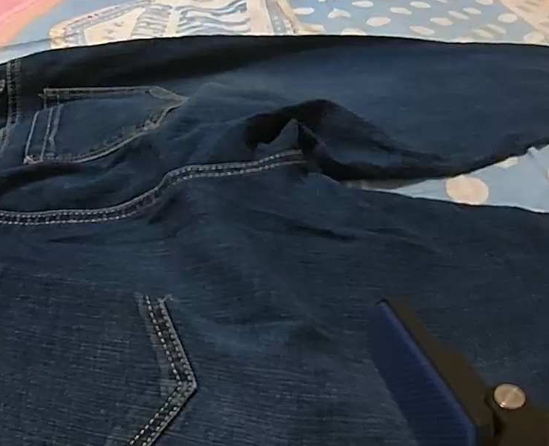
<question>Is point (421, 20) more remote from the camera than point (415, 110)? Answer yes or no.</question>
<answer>yes</answer>
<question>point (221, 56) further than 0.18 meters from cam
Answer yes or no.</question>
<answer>yes</answer>
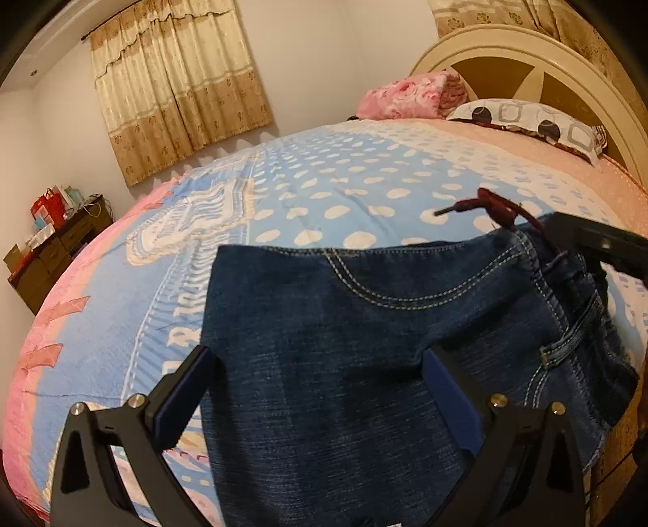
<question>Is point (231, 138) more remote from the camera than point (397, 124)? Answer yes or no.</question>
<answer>yes</answer>
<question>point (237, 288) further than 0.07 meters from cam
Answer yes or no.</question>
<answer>yes</answer>
